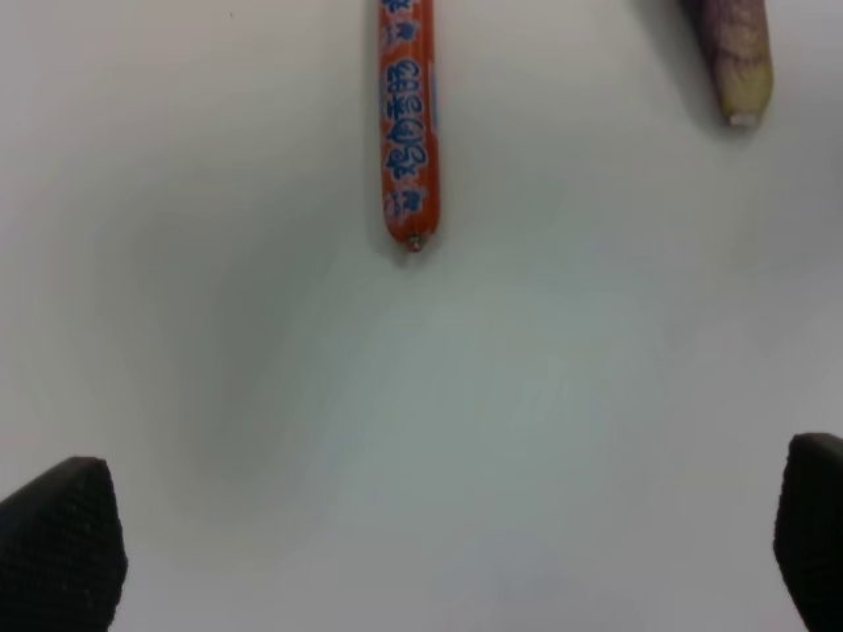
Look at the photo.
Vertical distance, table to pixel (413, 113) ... 2.8 cm
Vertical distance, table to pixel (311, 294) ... 0.0 cm
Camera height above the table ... 35.6 cm
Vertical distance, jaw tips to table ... 23.4 cm
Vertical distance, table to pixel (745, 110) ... 1.7 cm
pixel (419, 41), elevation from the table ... 2.6 cm
